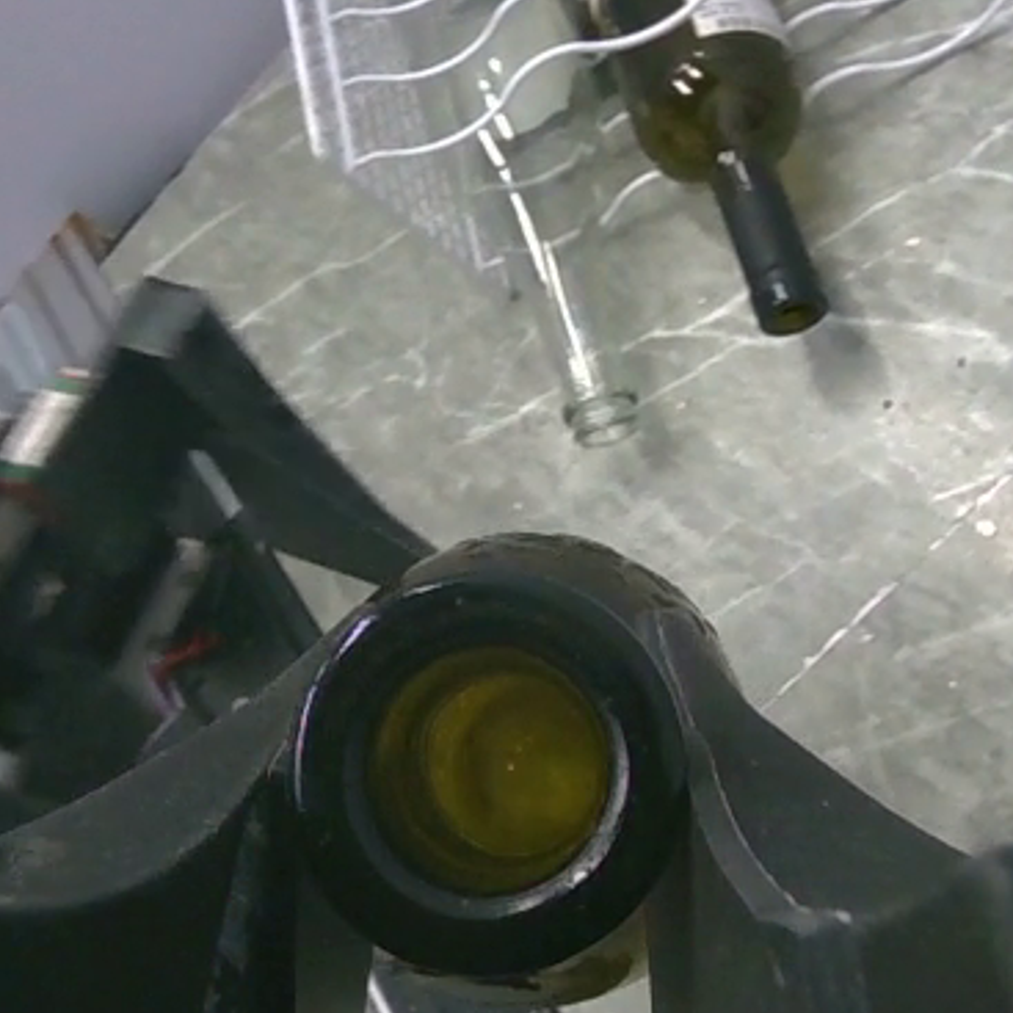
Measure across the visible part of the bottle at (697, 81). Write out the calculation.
Actual size ≈ 6.8 cm
Opposite edges: (629, 106), (784, 50)
Apparent size = √((784 - 629)² + (106 - 50)²) = 165 px
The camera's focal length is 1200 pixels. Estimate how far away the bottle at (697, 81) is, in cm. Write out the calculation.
Depth = focal length × actual size / apparent size = 1200 × 6.8 / 165 = 49.5 cm
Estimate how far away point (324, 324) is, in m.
0.66
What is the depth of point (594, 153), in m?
0.58
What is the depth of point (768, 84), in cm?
49.3
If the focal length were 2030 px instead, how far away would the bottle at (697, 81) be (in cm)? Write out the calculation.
Depth = focal length × actual size / apparent size = 2030 × 6.8 / 165 = 83.7 cm
